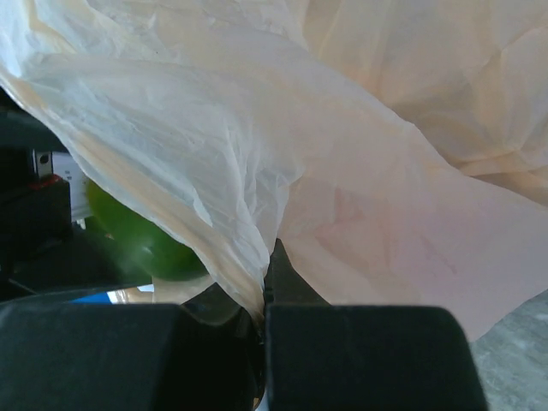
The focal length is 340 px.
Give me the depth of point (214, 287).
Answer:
91 millimetres
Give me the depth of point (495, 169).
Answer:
195 millimetres
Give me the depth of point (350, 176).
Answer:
208 millimetres
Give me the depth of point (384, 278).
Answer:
206 millimetres
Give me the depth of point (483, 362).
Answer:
247 millimetres
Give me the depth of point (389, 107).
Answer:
224 millimetres
